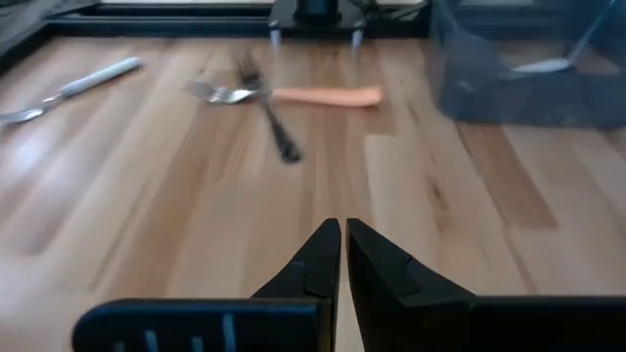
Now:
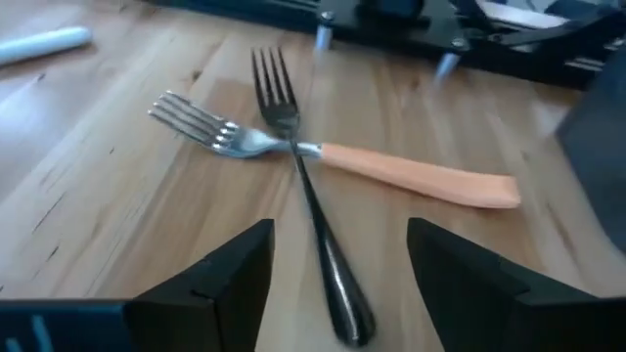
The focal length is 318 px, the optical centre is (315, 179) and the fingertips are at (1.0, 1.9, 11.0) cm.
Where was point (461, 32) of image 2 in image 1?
[363, 17]
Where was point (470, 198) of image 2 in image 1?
[357, 102]
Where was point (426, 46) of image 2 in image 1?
[342, 30]
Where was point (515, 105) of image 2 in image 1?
[402, 54]
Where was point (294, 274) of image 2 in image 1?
[262, 144]
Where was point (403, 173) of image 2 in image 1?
[319, 96]
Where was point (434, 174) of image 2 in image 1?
[337, 93]
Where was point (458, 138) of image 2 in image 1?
[359, 78]
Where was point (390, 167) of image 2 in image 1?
[312, 95]
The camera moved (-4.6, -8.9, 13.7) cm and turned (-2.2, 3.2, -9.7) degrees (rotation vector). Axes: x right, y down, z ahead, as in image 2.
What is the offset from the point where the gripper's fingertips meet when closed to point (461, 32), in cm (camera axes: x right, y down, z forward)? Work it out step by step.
Same point in image 1: (363, 17)
Lens distortion: small
Corrected for the turn = (363, 17) rotated by (2.2, -3.2, 9.7) degrees = (374, 12)
Disparity in x = 374 - 461 = -87 px
Pixels from centre = 374 - 315 = 59 px
Depth = (focal length * move right - pixels from centre * move ahead) / disparity = (318 * (-4.6) - 59 * 13.7) / (-87) = (-1462.8 - 808.3) / (-87) = -2271.1 / (-87) = 26.1 cm
Right of the camera: about 12.1 cm
Down from the camera: about -12.2 cm
Offset = (right, down, depth) - fingertips = (12.1, -12.2, 26.1) - (1.0, 1.9, 11.0) = (11.1, -14.1, 15.1) cm
Between the fingers? no
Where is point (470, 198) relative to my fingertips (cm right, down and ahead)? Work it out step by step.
Same point in image 1: (357, 102)
Lens distortion: small
Corrected for the turn = (357, 102) rotated by (2.2, -3.2, 9.7) degrees = (353, 96)
Disparity in x = 353 - 470 = -117 px
Pixels from centre = 353 - 315 = 38 px
Depth = (focal length * move right - pixels from centre * move ahead) / disparity = (318 * (-4.6) - 38 * 13.7) / (-117) = (-1462.8 - 520.6) / (-117) = -1983.4 / (-117) = 17.0 cm
Right of the camera = (x - centre x) * depth / focal length = (470 - 315) * 17.0 / 318 = 8.3 cm
Down from the camera = (y - centre y) * depth / focal length = (198 - 179) * 17.0 / 318 = 1.0 cm
Offset = (right, down, depth) - fingertips = (8.3, 1.0, 17.0) - (1.0, 1.9, 11.0) = (7.3, -0.9, 6.0) cm
Between the fingers? no
